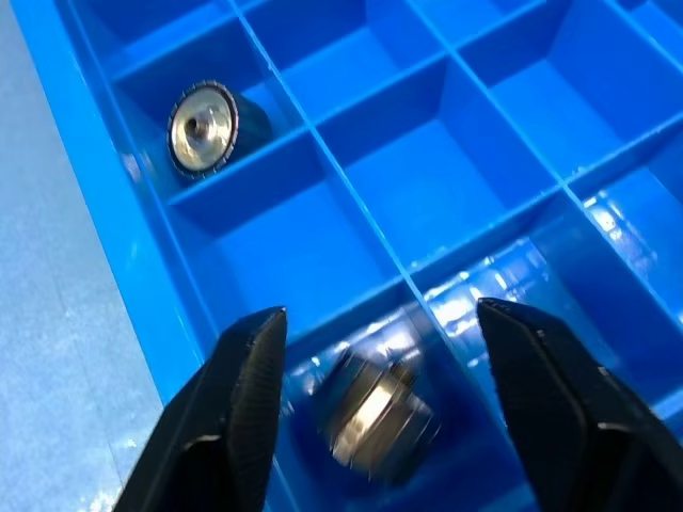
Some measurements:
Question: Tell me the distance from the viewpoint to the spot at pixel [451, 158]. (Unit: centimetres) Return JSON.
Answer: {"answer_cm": 17.3}

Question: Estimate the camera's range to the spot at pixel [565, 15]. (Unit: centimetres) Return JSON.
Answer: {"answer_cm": 15.8}

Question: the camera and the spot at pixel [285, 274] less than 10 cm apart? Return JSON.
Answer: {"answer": false}

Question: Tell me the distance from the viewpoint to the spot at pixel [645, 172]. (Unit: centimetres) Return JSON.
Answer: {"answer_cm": 15.7}

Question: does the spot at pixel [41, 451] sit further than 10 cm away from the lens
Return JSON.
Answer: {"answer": true}

